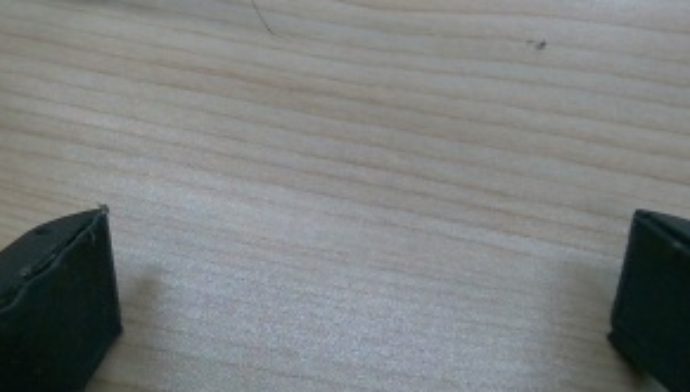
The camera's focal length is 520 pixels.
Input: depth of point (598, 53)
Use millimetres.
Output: Estimated at 127 mm.
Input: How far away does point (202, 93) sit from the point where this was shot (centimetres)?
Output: Point (202, 93) sits about 12 cm away.
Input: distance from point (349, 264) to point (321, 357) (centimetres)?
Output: Around 2 cm.
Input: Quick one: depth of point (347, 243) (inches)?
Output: Maybe 4 in.
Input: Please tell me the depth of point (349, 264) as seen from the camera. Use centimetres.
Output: Its depth is about 10 cm.
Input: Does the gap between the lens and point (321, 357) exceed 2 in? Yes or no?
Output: yes
